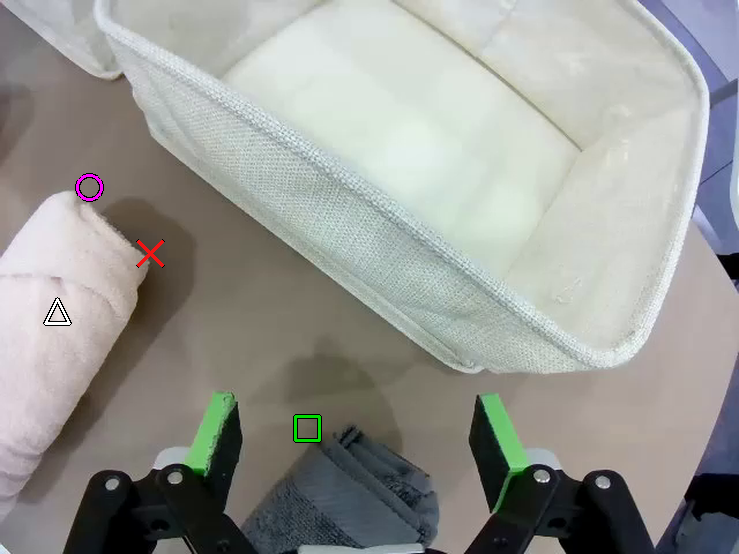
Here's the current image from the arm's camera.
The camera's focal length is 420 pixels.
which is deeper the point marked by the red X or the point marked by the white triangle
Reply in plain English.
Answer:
The point marked by the red X, I'd say.
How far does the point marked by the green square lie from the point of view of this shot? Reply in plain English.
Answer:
Maybe 9.2 in.
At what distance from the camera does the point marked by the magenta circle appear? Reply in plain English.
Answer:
8.8 in.
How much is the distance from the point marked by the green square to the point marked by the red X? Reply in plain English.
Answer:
Roughly 5.5 in.
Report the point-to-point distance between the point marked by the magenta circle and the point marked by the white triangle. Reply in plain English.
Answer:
Around 4.3 in, point to point.
